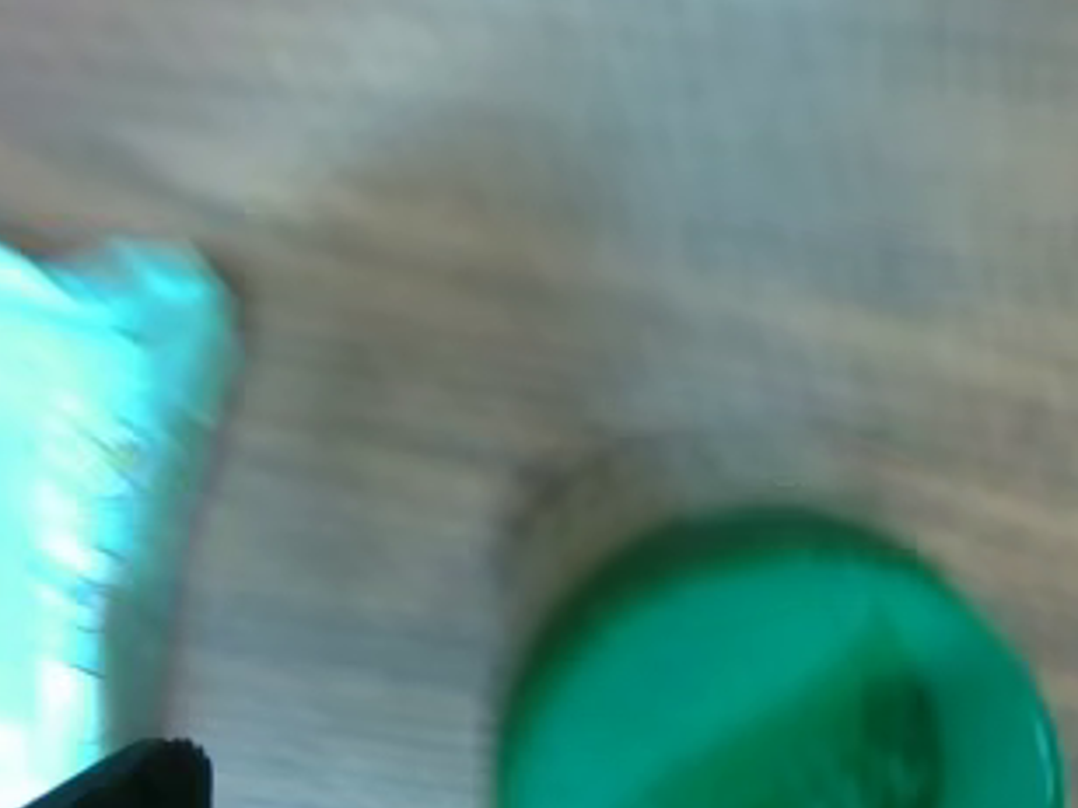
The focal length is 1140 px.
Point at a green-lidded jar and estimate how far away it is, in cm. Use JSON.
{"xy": [782, 778], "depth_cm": 12.6}
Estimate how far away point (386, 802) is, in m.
0.206
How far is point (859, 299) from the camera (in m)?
0.206
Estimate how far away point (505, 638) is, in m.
0.205
